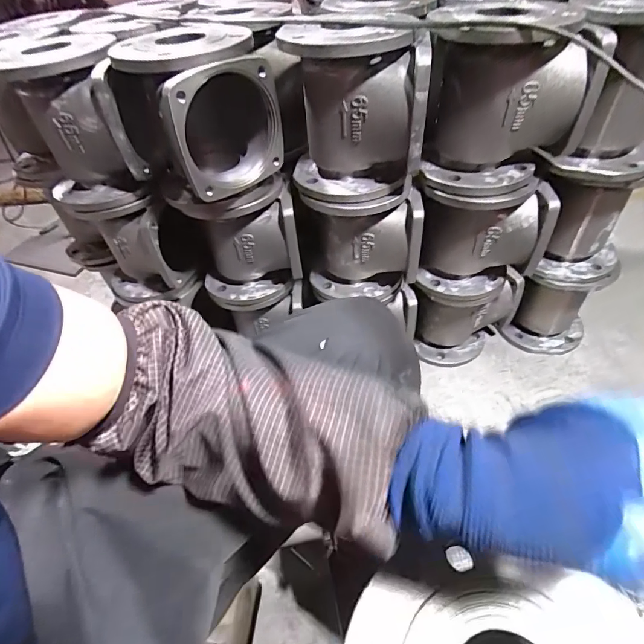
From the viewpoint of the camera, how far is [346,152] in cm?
56.0

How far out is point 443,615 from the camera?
9.34 inches

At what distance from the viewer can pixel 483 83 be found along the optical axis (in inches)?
20.15

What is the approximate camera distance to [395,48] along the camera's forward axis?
1.464ft

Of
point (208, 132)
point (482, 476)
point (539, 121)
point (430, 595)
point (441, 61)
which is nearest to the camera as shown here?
point (482, 476)

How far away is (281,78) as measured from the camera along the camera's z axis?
0.63 m

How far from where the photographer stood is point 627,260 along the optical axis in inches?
38.32

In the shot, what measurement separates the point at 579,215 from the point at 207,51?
0.59 metres

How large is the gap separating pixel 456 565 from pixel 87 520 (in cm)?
26.1

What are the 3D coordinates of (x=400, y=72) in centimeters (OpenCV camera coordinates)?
(9.4, -29.8, 47.5)

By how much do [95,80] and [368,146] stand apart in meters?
0.35

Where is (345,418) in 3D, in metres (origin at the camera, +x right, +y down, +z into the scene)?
(0.012, 0.047, 0.192)

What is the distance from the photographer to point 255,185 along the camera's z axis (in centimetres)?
57.7

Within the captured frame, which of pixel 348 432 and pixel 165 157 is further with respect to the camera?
pixel 165 157

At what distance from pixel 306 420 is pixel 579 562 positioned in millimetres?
122

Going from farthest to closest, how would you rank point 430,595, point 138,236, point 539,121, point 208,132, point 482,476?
point 138,236 > point 208,132 > point 539,121 > point 430,595 > point 482,476

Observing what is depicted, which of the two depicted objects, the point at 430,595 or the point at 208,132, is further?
the point at 208,132

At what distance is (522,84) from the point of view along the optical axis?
0.47 meters

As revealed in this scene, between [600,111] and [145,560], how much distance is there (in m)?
0.71

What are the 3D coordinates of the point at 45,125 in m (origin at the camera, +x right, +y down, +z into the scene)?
(-0.390, -0.276, 0.560)

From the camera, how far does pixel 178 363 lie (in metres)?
0.24

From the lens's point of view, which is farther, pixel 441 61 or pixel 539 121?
pixel 539 121

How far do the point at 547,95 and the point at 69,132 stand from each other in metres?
0.63
